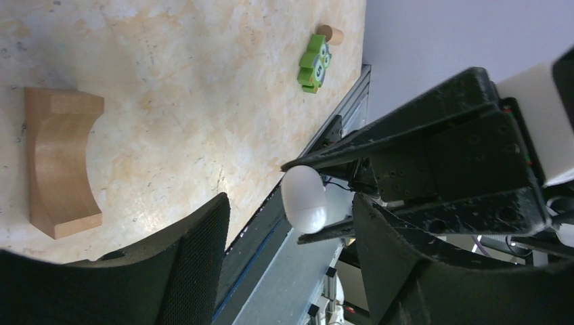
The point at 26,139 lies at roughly 14.8 cm from the camera.
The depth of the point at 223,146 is 29.5 cm.
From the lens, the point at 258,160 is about 36.4 cm away.
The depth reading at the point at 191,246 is 9.1 cm.
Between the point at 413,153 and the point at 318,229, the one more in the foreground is the point at 318,229.
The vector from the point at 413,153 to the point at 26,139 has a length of 22.0 cm.
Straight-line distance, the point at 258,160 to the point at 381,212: 26.1 cm.
